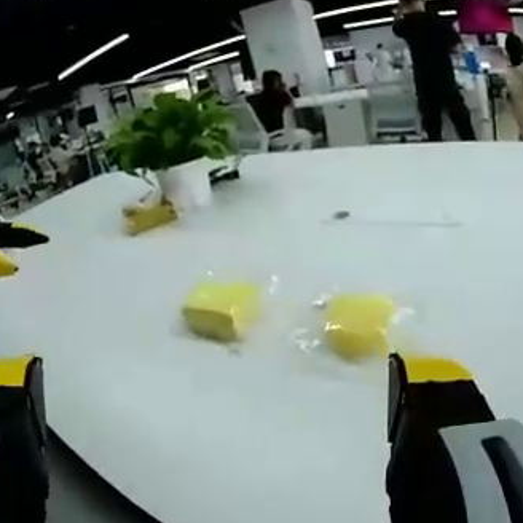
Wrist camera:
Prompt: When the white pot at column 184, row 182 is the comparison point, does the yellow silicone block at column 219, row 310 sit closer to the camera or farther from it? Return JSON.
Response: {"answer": "closer"}

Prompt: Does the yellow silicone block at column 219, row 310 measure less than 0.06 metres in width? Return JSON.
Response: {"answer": false}

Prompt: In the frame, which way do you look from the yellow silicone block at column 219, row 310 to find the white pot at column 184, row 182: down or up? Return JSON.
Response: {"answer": "up"}

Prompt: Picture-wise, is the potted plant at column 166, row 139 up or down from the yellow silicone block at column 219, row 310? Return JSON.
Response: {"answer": "up"}

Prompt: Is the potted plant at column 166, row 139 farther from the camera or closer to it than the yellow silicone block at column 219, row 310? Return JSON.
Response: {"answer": "farther"}

